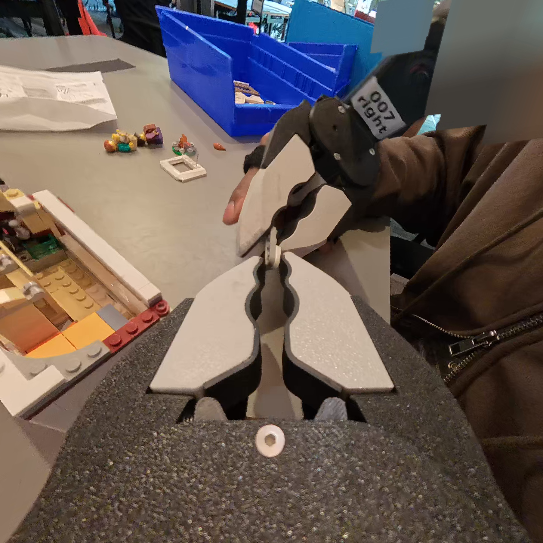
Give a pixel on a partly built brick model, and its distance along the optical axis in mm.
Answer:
(61, 284), 163 mm

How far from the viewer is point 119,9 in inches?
60.12

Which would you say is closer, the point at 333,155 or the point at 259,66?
the point at 333,155

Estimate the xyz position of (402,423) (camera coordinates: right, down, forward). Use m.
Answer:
(0.030, 0.035, 0.056)

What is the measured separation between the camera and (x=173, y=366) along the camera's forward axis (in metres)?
0.068

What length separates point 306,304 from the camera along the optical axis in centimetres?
9.1

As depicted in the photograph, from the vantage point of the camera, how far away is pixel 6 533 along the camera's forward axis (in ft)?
0.343

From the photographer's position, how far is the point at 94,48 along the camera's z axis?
0.538 m

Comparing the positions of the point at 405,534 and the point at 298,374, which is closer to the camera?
the point at 405,534

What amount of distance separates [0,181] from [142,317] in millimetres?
139

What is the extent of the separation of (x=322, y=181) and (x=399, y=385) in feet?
0.549

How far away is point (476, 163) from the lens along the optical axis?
0.904ft

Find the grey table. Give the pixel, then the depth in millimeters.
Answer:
[158, 212], 256 millimeters

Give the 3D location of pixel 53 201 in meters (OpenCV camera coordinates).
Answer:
(-0.128, -0.041, 0.144)

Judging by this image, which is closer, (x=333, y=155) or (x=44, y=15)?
(x=333, y=155)

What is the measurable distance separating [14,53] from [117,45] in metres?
0.241

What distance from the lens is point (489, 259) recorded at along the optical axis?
0.198m

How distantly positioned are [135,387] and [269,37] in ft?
2.263

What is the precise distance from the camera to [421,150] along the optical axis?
0.303 meters
